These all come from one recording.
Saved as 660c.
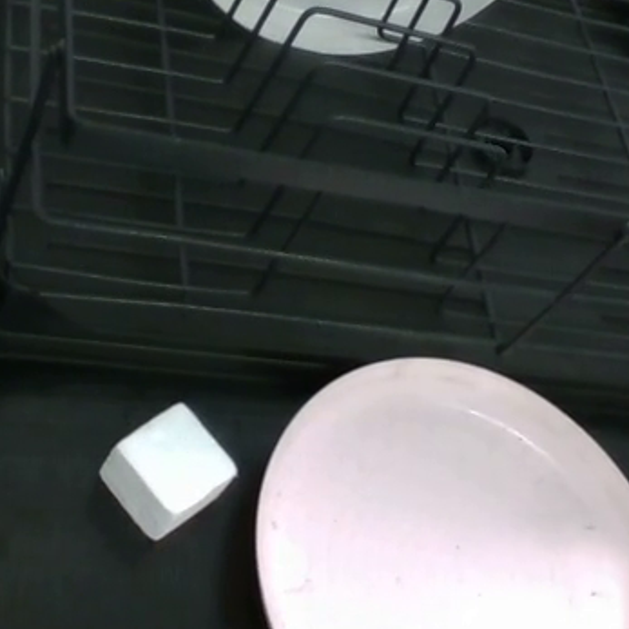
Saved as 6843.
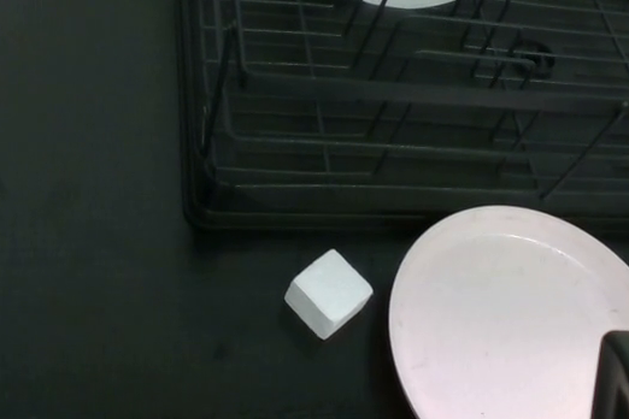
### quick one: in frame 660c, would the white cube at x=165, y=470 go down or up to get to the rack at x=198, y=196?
up

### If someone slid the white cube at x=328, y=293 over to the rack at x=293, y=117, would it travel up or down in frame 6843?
up

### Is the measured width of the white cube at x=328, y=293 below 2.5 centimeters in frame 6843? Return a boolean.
false

